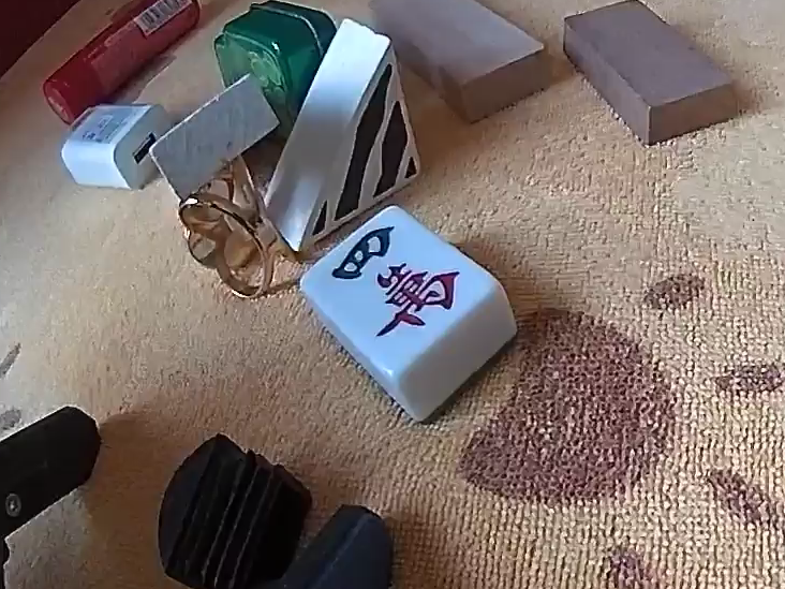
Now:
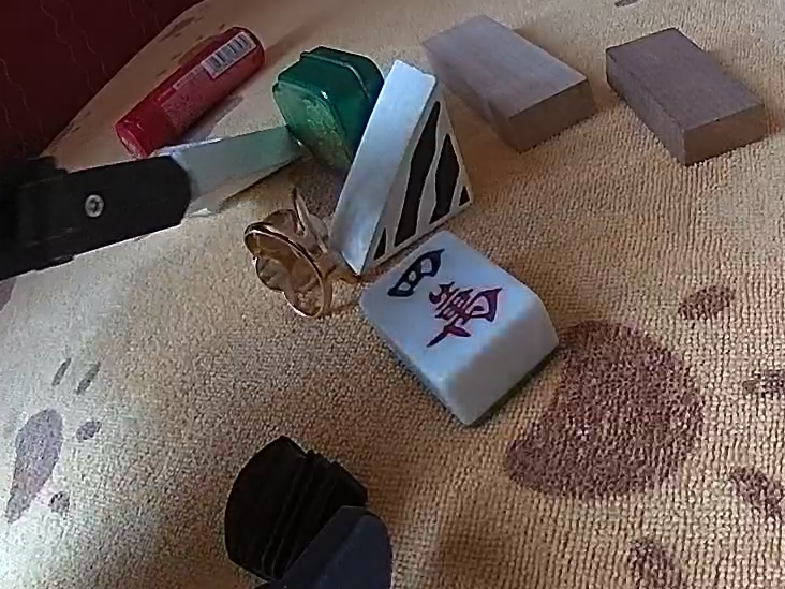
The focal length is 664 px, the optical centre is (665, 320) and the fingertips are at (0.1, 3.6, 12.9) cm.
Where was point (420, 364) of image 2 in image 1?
[368, 353]
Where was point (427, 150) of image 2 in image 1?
[375, 117]
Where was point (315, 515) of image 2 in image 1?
[260, 523]
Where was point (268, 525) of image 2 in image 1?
[208, 533]
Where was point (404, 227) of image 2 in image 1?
[346, 200]
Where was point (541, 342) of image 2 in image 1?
[499, 331]
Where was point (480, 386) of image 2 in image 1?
[435, 379]
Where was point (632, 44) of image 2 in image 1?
[591, 14]
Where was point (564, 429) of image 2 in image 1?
[525, 427]
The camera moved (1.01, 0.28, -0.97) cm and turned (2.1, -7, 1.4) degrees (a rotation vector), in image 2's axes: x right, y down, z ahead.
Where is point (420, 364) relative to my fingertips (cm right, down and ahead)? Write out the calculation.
Match in image 1: (368, 353)
Lens distortion: too large to triangulate
Estimated depth ~ 12.9 cm
Right of the camera ~ -5.0 cm
Down from the camera ~ 0.9 cm
From the fingertips = (right, down, depth) - fingertips = (-5.0, 0.9, 12.9) - (0.1, 3.6, 12.9) = (-5.1, -2.7, 0.0) cm
Would closing now pinch that exact spot? no
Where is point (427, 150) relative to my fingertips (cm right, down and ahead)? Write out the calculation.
Match in image 1: (375, 117)
Lens distortion: too large to triangulate
Estimated depth ~ 17.0 cm
Right of the camera ~ -6.6 cm
Down from the camera ~ -4.7 cm
From the fingertips = (right, down, depth) - fingertips = (-6.6, -4.7, 17.0) - (0.1, 3.6, 12.9) = (-6.7, -8.3, 4.1) cm
Would closing now pinch that exact spot? no
